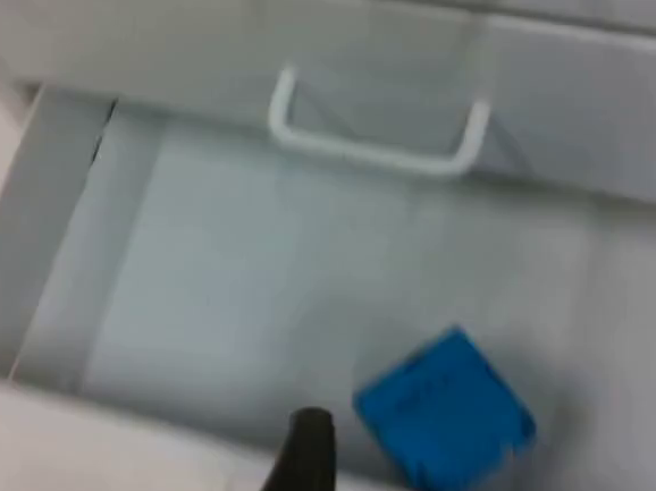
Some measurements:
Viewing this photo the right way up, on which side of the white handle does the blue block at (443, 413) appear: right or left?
Right
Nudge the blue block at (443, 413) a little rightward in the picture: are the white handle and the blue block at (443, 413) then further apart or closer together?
Further apart
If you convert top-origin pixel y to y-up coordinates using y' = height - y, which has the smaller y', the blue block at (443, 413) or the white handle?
The blue block
